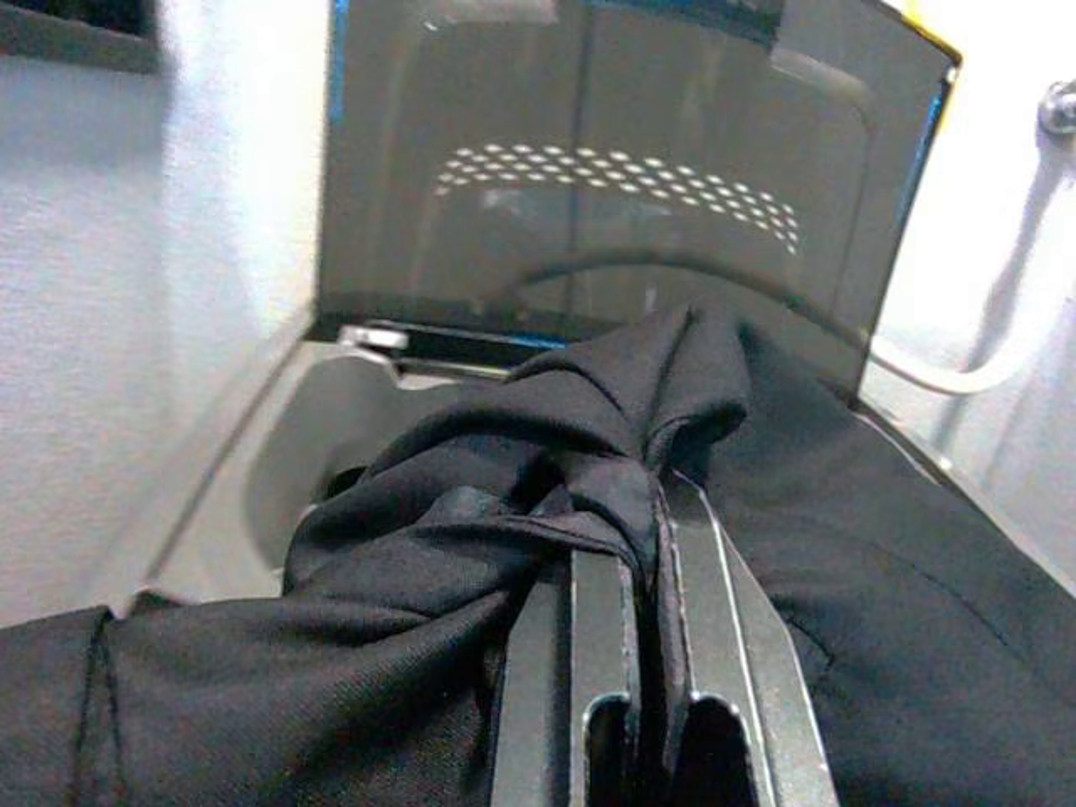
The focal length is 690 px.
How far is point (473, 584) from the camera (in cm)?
8.9
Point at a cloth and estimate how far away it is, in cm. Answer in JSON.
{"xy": [348, 688], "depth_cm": 8.3}
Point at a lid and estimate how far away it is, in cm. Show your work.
Pixel: (555, 168)
Edge pixels: (330, 126), (909, 204)
Apparent size = sqrt((909 - 330)**2 + (204 - 126)**2) = 584 px
Actual size ~ 41.8 cm
Distance from the camera = focal length * actual size / apparent size = 690 * 41.8 / 584 = 49.4 cm
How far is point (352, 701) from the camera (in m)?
0.082
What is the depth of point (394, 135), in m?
0.458
